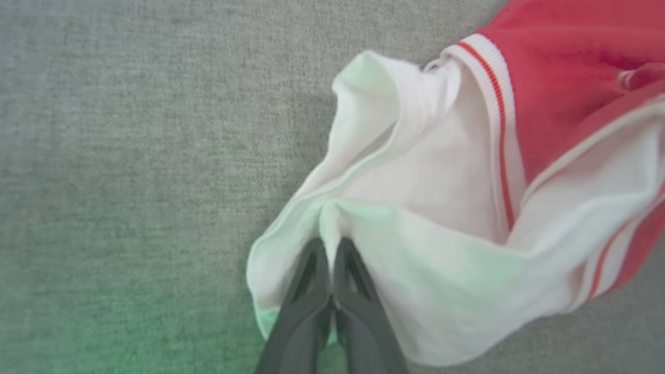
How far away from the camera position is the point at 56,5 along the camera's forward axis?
118mm

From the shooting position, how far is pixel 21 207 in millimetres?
96

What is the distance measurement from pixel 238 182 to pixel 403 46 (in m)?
0.09

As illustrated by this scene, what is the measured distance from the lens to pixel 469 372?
119 millimetres

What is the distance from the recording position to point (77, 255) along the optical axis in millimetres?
95

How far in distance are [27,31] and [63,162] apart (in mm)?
51

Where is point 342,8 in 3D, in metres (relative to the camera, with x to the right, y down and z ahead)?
(0.004, -0.074, 0.144)

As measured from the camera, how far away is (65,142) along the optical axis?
4.05 inches

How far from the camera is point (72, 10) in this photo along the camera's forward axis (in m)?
0.12

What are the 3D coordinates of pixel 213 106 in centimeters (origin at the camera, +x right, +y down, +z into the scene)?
(-4.0, -2.7, 11.6)

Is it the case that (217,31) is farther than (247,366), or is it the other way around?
(217,31)

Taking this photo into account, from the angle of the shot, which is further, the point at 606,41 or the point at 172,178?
the point at 606,41

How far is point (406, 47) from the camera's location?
5.64 inches

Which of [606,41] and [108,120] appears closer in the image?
[108,120]

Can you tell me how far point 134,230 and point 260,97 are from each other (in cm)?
5.8

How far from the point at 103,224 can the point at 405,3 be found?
0.14 m

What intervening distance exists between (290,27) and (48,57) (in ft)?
0.27

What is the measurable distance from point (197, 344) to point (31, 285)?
47 mm

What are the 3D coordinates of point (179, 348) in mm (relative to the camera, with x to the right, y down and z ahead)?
(-42, 45, 95)

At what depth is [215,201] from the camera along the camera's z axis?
0.11 metres

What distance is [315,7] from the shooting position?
141 mm
